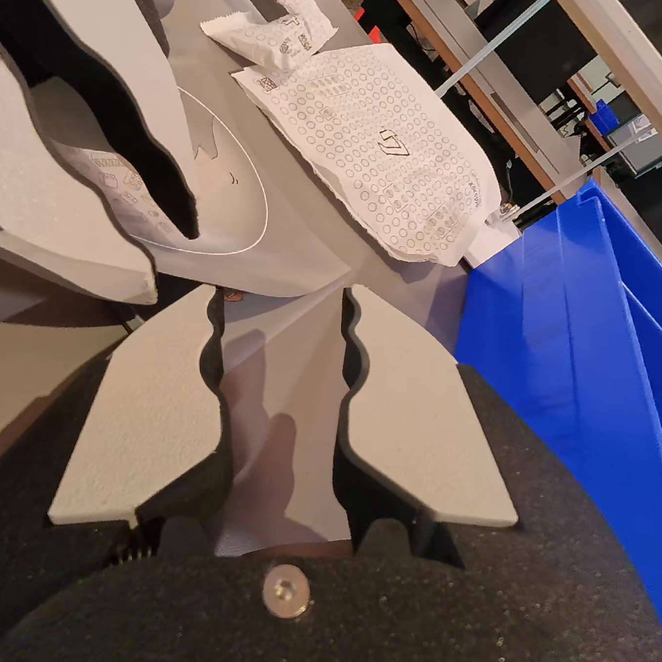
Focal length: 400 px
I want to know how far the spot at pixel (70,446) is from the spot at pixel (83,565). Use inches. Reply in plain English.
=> About 0.9 inches.
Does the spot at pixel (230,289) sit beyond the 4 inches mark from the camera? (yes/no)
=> yes
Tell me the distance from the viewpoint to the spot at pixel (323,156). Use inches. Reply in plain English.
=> It's 10.2 inches away.
